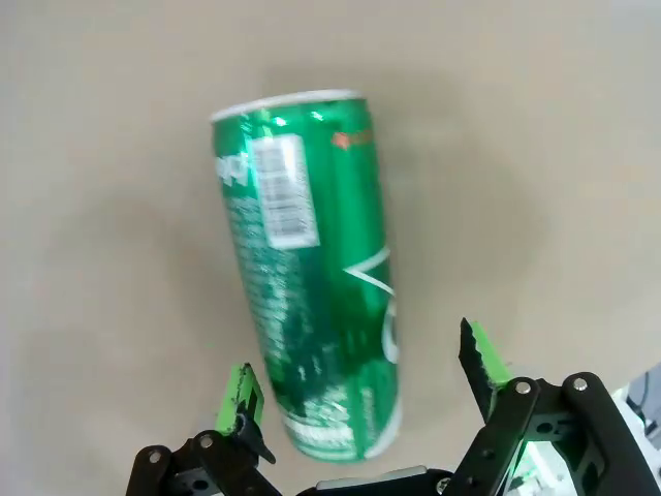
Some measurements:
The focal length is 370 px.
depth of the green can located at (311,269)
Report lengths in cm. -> 10.9 cm
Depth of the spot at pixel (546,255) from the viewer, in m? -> 0.168 m
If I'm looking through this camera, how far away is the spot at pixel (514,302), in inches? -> 6.9 in
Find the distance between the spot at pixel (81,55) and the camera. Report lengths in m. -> 0.116 m
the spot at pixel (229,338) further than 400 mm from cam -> no
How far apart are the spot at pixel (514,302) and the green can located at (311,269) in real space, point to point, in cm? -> 12.0 cm
